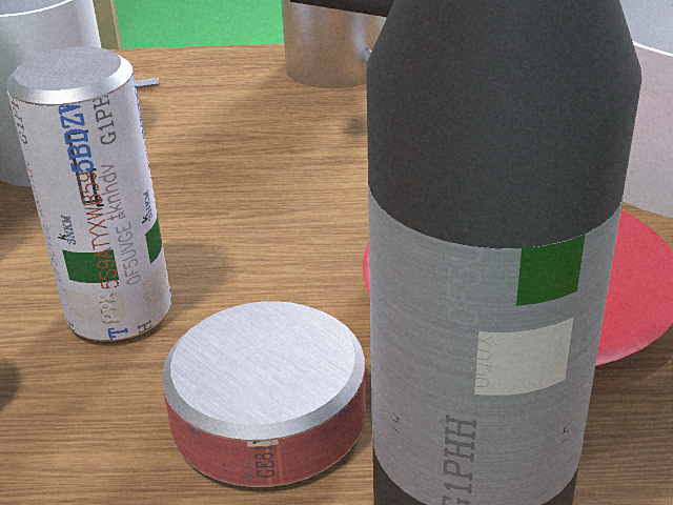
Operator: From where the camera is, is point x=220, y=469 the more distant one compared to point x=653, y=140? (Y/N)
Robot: N.
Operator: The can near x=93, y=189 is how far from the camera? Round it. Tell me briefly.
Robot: Estimated at 41 cm.
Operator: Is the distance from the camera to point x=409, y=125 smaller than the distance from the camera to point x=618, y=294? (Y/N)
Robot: Y.
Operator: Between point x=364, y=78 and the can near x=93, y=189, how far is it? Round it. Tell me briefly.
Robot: Around 32 cm, point to point.
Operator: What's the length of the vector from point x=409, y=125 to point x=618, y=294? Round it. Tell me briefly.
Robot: Just about 26 cm.
